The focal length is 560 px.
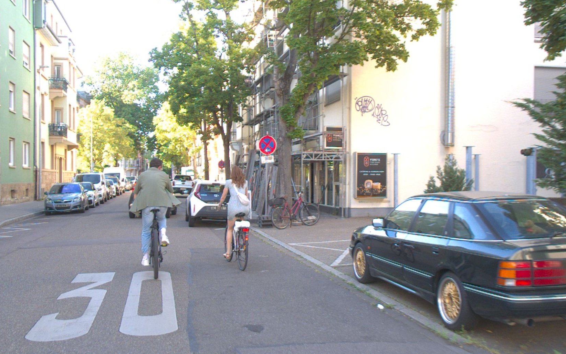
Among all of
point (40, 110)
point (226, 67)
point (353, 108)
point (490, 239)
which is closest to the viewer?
point (490, 239)

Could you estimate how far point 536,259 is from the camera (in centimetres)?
524

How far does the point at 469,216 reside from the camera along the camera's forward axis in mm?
6127

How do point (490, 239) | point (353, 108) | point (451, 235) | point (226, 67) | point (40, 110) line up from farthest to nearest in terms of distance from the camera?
point (40, 110)
point (226, 67)
point (353, 108)
point (451, 235)
point (490, 239)

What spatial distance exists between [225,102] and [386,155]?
14.6 meters

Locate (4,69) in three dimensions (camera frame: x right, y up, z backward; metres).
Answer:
(-14.81, 5.44, -29.34)

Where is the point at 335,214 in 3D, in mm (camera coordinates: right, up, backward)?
(2075, -1425, -22044)

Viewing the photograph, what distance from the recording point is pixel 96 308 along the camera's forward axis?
655 centimetres

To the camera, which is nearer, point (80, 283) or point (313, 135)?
point (80, 283)

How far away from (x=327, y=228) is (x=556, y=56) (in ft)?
26.9

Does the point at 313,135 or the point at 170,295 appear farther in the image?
the point at 313,135

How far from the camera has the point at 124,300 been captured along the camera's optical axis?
22.9 ft

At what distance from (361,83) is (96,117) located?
57.9 metres

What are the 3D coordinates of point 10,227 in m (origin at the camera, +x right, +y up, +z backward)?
(-9.35, -1.64, -18.94)

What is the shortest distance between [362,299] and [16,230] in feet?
44.5

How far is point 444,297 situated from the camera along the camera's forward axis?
624 cm

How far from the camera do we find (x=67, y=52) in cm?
4381

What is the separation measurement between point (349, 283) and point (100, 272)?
4.08m

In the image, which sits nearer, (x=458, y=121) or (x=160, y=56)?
(x=458, y=121)

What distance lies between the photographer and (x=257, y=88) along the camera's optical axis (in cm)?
3585

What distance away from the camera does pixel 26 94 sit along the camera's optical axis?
34670 millimetres

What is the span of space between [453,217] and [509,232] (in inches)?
40.6

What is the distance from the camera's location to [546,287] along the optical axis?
519 centimetres
